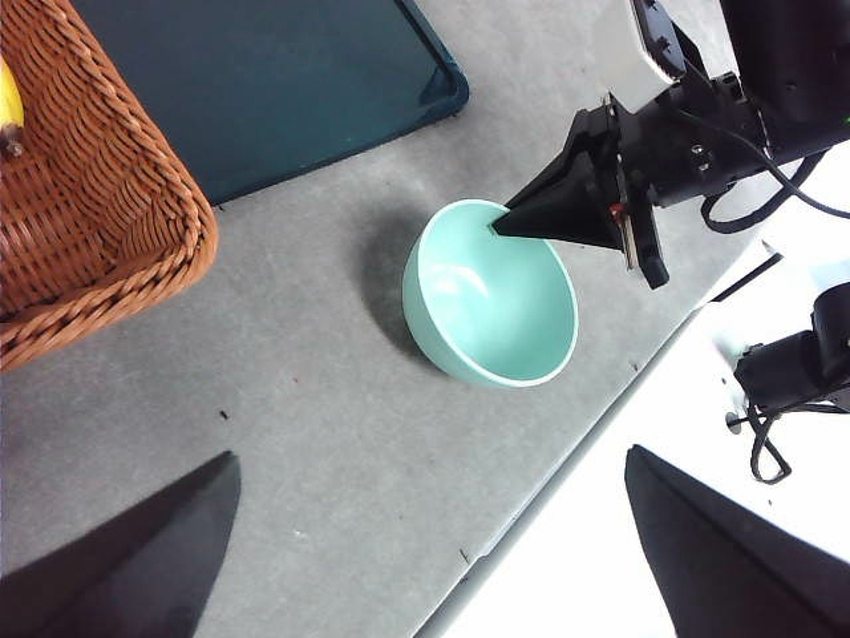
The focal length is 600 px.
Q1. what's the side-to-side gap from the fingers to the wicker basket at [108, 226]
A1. Left: 16.2cm

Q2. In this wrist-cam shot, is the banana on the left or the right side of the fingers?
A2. Left

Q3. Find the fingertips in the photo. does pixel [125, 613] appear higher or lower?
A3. Lower

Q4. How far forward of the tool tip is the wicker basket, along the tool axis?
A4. 19.1cm

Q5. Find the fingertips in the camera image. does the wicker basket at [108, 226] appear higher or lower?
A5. Higher

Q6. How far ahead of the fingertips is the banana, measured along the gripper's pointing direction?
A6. 18.0cm

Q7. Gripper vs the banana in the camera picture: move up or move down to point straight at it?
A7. Up

